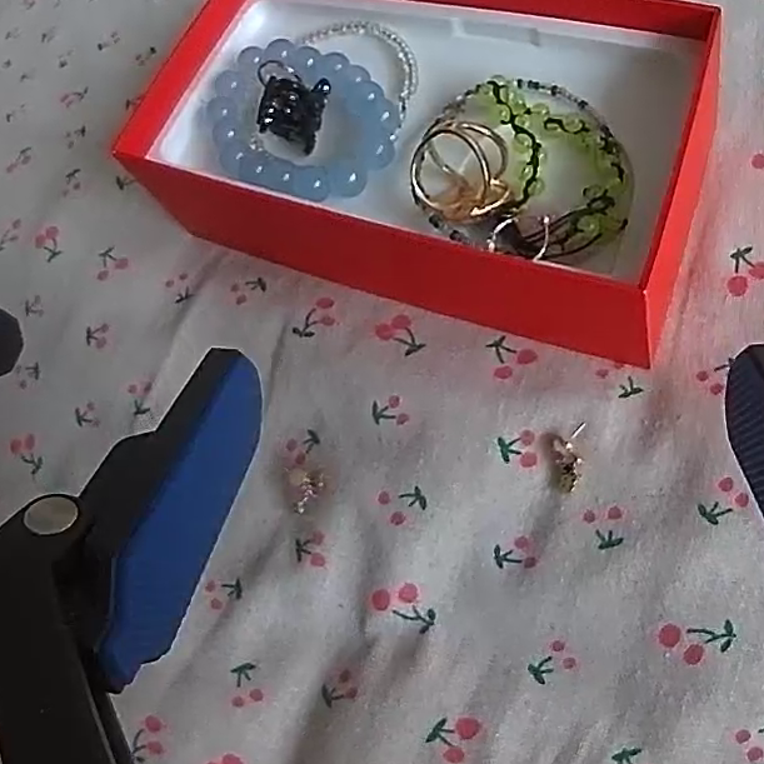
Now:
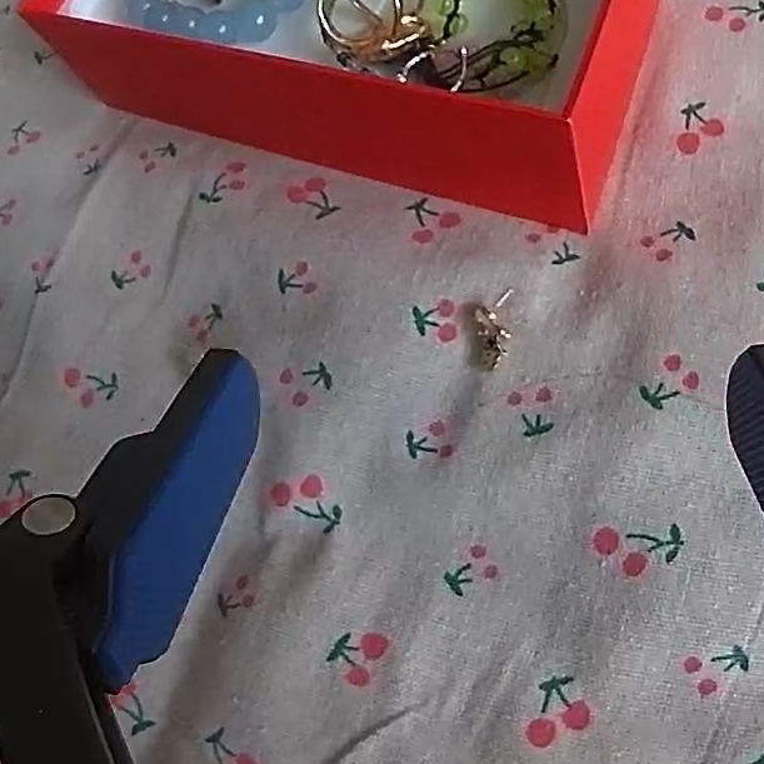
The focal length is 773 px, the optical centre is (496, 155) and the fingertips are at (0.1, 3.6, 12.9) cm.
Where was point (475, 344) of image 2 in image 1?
[553, 470]
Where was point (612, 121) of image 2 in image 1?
[671, 271]
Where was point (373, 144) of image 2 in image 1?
[459, 293]
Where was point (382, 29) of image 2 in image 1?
[468, 192]
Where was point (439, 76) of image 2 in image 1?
[524, 242]
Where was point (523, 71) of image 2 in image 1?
[597, 235]
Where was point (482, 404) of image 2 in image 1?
[561, 522]
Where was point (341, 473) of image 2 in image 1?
[436, 581]
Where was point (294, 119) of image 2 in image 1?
[384, 268]
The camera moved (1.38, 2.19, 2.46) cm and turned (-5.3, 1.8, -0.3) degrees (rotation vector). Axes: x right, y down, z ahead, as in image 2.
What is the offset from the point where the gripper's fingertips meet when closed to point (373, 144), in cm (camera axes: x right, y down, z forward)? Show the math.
In image 1: (459, 293)
Lens distortion: small
With the camera's turn undone = (459, 293) rotated by (5.3, -1.8, 0.3) degrees = (435, 220)
Disparity in y = 220 − 144 = 76 px
Pixels from centre = 220 − 155 = 65 px
Depth = (focal length × move down − pixels from centre × move ahead) ÷ disparity = (773 × 2.19 − 65 × 2.46) ÷ 76 = (1692.87 − 159.9) ÷ 76 = 1532.97 ÷ 76 = 20.2 cm
Right of the camera = (x − centre x) × depth ÷ focal length = (373 − 496) × 20.2 ÷ 773 = -3.2 cm
Down from the camera = (y − centre y) × depth ÷ focal length = (144 − 155) × 20.2 ÷ 773 = -0.3 cm
From the fingertips = (right, down, depth) − fingertips = (-3.2, -0.3, 20.2) − (0.1, 3.6, 12.9) = (-3.3, -3.9, 7.3) cm
Would the fingertips close on that exact spot? no
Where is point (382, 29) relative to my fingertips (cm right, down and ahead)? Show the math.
In image 1: (468, 192)
Lens distortion: small
With the camera's turn undone = (468, 192) rotated by (5.3, -1.8, 0.3) degrees = (444, 120)
Disparity in y = 120 − 29 = 91 px
Pixels from centre = 120 − 155 = -35 px
Depth = (focal length × move down − pixels from centre × move ahead) ÷ disparity = (773 × 2.19 − (-35) × 2.46) ÷ 91 = (1692.87 − (-86.1)) ÷ 91 = 1778.97 ÷ 91 = 19.5 cm
Right of the camera = (x − centre x) × depth ÷ focal length = (382 − 496) × 19.5 ÷ 773 = -2.9 cm
Down from the camera = (y − centre y) × depth ÷ focal length = (29 − 155) × 19.5 ÷ 773 = -3.2 cm
From the fingertips = (right, down, depth) − fingertips = (-2.9, -3.2, 19.5) − (0.1, 3.6, 12.9) = (-3.0, -6.8, 6.6) cm
Would the fingertips close on that exact spot? no
